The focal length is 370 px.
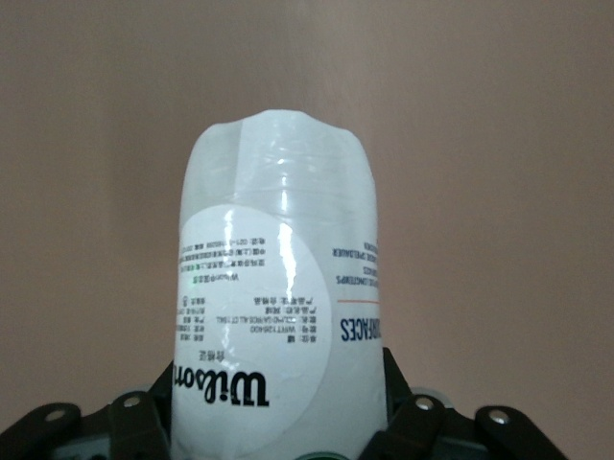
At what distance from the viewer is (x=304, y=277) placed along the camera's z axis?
0.105 meters

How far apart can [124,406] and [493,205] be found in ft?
0.743

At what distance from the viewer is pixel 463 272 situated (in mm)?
236

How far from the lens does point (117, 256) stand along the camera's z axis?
22.9 cm

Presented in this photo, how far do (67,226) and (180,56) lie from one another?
128 mm

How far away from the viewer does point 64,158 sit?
22.9cm

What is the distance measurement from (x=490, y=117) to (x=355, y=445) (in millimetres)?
218

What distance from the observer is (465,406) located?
0.235 m

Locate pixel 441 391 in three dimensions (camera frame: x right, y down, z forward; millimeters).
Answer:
(83, 100, 234)

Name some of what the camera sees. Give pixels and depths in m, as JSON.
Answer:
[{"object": "can", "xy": [277, 287], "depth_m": 0.103}]

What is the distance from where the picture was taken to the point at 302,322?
10.3 centimetres

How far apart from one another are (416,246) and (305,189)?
0.474ft

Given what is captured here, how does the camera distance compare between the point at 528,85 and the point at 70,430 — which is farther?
the point at 528,85

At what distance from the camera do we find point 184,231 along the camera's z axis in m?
0.119

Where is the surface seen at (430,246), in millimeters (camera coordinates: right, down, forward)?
(76, 8, 236)

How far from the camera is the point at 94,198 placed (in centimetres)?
22.9

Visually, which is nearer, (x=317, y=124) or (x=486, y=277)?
(x=317, y=124)
